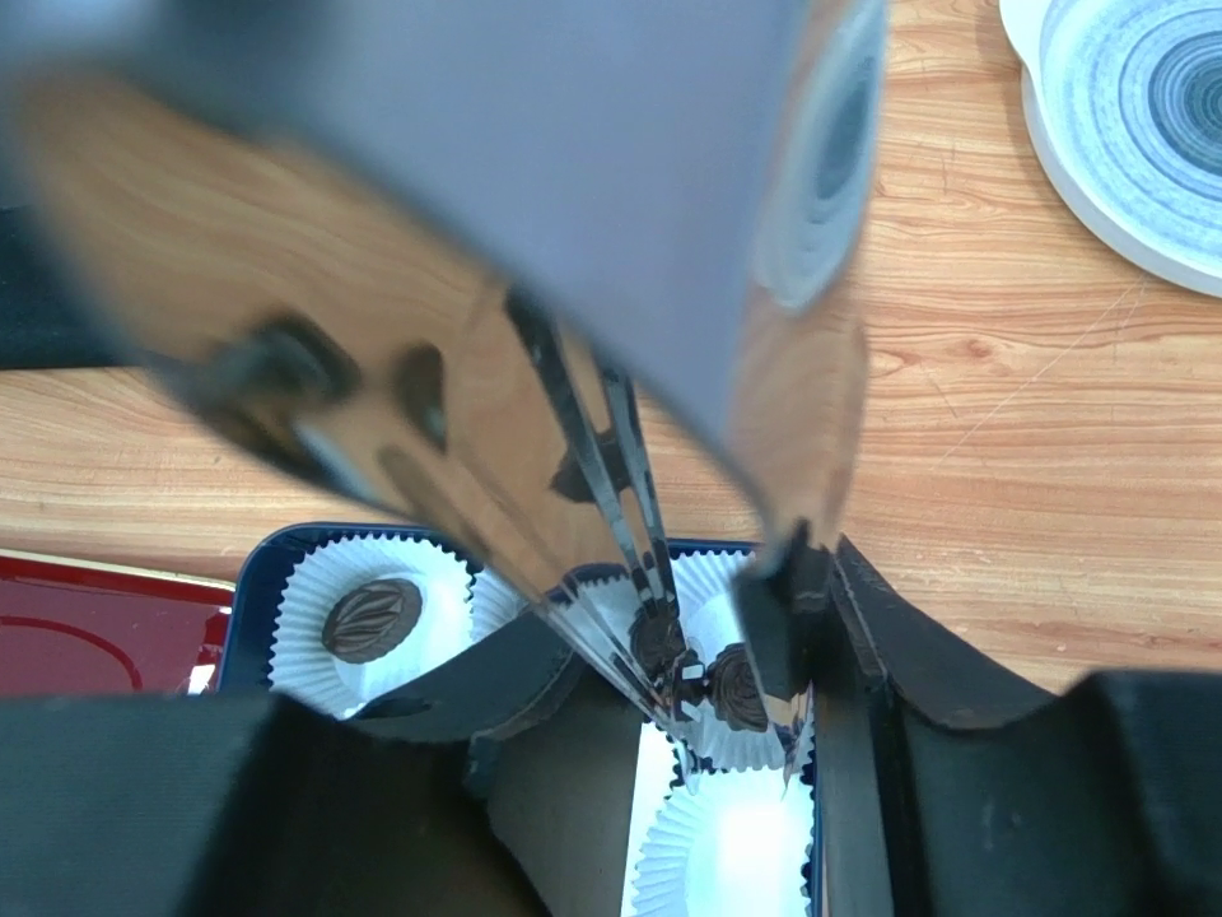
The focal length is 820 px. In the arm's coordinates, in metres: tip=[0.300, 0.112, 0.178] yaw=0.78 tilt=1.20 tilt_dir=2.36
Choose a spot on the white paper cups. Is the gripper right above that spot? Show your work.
White paper cups: pixel (736, 850)
Where the gripper would land: (736, 638)
Error right in the image ≈ 0.000 m
Error up in the image ≈ -0.067 m
Image right, in the arm's axes = (cos(yaw), sin(yaw)) = (cos(0.78), sin(0.78)) = (0.711, 0.703)
Image up, in the arm's axes = (-sin(yaw), cos(yaw)) = (-0.703, 0.711)
Move = error right × image right + error up × image up = 0.000 × (0.711, 0.703) + (-0.067) × (-0.703, 0.711) = (0.047, -0.048) m
Goal = tip + move = (0.300, 0.112) + (0.047, -0.048) = (0.347, 0.064) m
Distance to move = √(0.047² + (-0.048)²) = 0.067 m
Lined up (within 0.02 m)? 0.067 ≥ 0.02, so no
